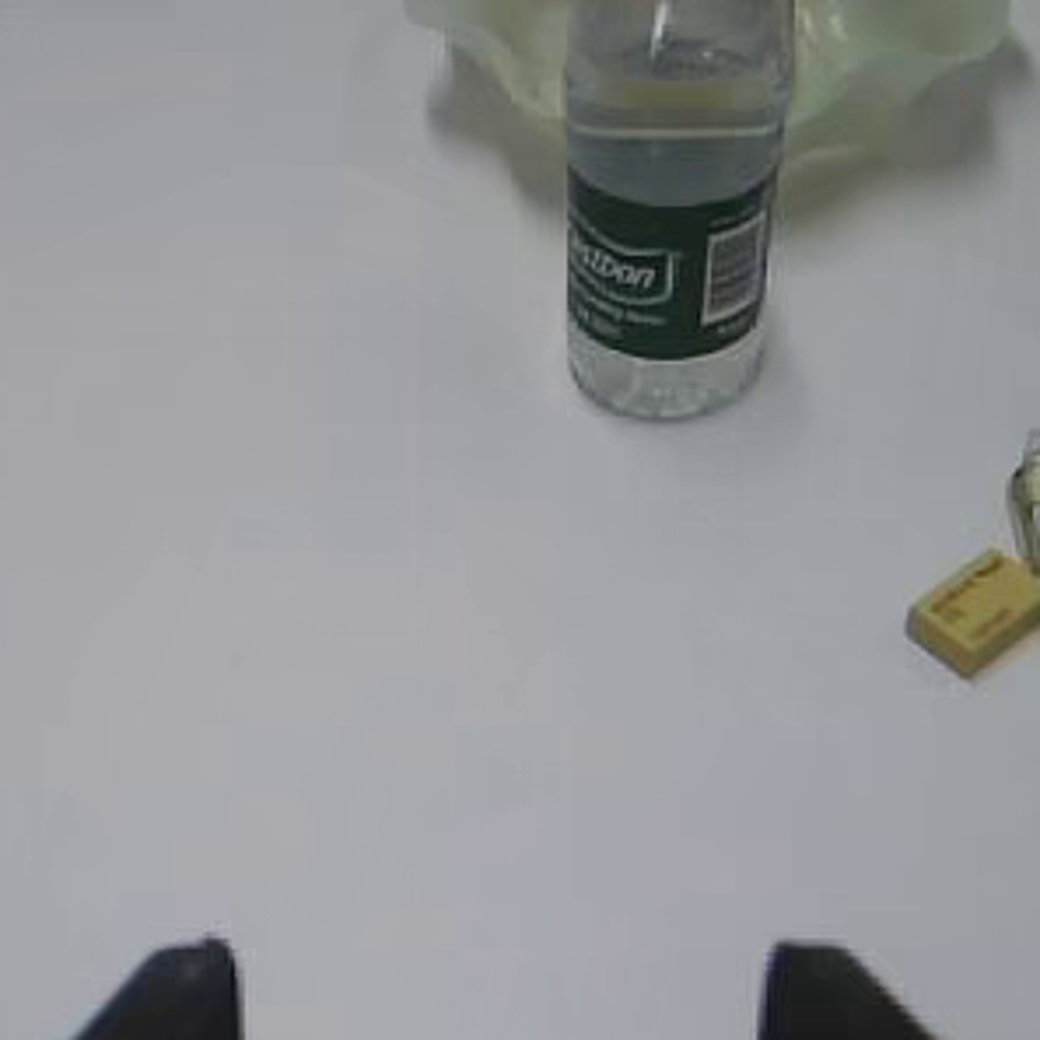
If a robot told to pick up whichever of the bottle at (x=677, y=54) or the eraser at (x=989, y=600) is on the left grabbed the wrong one, which did it grab? the eraser
Which thirds line would the eraser have to cross the centre of the frame to reach: left or right? left
